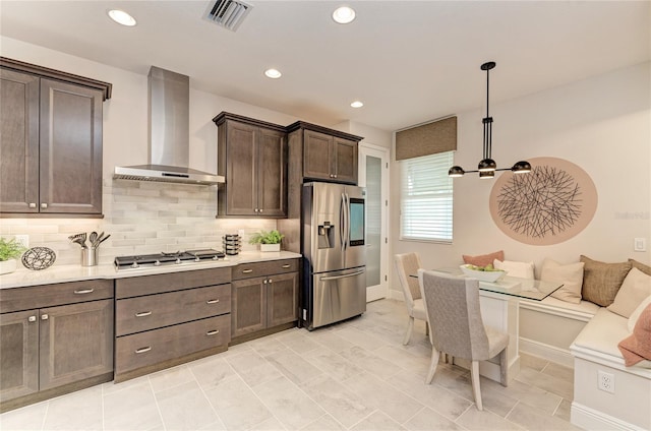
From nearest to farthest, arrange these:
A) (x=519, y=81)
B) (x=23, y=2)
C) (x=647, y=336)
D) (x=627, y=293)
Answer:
1. (x=647, y=336)
2. (x=23, y=2)
3. (x=627, y=293)
4. (x=519, y=81)

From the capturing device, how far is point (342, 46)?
2559mm

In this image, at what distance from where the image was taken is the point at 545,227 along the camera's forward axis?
338cm

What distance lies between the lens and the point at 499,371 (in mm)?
2465

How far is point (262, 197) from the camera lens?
3.67 meters

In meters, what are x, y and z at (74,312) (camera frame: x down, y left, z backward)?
(0.76, 1.96, -2.26)

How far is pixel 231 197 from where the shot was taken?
3424mm

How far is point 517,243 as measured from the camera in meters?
3.60

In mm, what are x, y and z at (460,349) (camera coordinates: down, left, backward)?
(1006, -1014, -2176)

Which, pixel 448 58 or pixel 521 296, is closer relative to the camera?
pixel 521 296

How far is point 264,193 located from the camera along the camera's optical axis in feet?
12.1

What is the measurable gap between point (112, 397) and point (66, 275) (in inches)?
39.8

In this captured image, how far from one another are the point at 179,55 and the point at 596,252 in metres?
4.65

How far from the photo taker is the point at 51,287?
217 centimetres

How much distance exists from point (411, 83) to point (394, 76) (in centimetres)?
29

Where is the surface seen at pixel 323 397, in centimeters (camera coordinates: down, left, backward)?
(143, 1, -226)

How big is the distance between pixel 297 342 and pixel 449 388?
62.9 inches

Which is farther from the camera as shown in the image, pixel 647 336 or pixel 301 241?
pixel 301 241

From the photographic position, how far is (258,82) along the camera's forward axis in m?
3.29

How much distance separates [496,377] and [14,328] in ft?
12.3

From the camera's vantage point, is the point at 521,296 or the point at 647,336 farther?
the point at 521,296

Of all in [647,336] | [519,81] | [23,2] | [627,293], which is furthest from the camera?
[519,81]

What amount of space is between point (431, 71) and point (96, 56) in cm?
330
